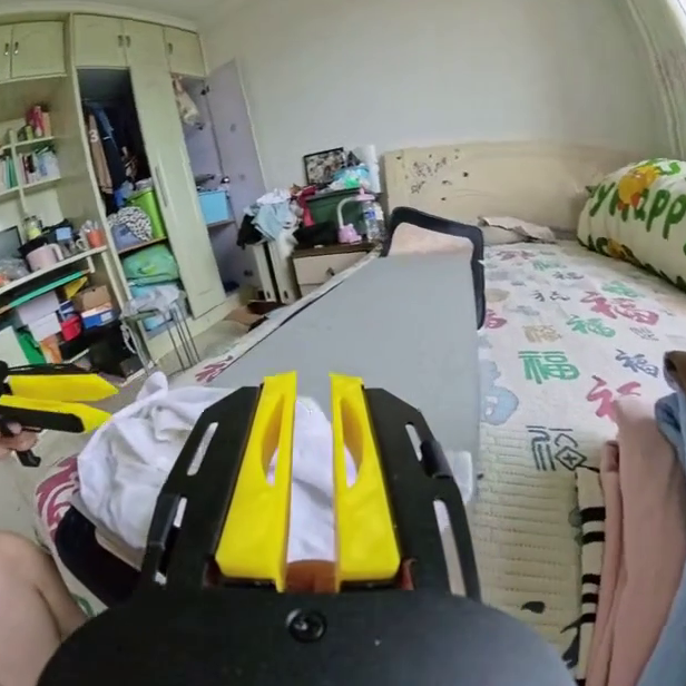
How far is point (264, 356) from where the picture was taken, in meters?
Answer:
About 0.771 meters.
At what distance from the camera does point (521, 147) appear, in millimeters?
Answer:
About 2095 millimeters.
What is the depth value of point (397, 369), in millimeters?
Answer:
About 628 millimeters.
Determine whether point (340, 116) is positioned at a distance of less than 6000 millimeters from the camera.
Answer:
Yes.
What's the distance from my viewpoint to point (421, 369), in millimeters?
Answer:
About 620 millimeters.
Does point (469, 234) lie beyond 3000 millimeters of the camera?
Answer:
No.
